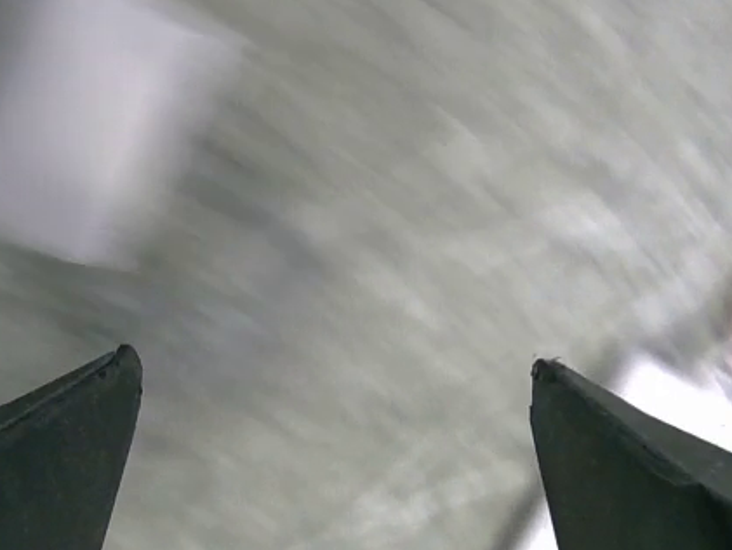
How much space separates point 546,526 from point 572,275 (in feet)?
0.548

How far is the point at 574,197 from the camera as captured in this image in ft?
0.999

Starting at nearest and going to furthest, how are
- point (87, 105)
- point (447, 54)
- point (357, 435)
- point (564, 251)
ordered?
point (87, 105) < point (447, 54) < point (357, 435) < point (564, 251)

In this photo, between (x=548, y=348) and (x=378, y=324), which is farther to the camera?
(x=548, y=348)

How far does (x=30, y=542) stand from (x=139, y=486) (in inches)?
5.94

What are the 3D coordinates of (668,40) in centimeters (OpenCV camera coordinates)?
(13.1, -10.2, 29.7)

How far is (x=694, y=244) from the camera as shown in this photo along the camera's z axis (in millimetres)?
371

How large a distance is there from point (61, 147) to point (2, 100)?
0.018 m

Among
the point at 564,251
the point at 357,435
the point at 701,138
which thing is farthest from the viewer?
the point at 701,138

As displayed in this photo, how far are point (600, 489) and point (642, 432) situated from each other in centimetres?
1.2

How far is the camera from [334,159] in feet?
0.763

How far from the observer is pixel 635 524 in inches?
3.65

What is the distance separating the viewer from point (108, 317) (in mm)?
212

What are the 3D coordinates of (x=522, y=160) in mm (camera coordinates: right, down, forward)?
(64, -46, 279)

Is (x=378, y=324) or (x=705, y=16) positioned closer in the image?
(x=378, y=324)

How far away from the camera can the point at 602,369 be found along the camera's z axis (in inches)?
14.58

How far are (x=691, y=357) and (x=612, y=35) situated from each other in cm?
22.7

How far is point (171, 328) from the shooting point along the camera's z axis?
0.737 ft

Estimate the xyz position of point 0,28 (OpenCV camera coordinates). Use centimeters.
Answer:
(-9.1, -6.1, 16.8)

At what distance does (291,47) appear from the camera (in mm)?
209

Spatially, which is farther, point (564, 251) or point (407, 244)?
point (564, 251)

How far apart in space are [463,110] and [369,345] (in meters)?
0.098

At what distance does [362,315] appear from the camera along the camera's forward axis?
266 millimetres
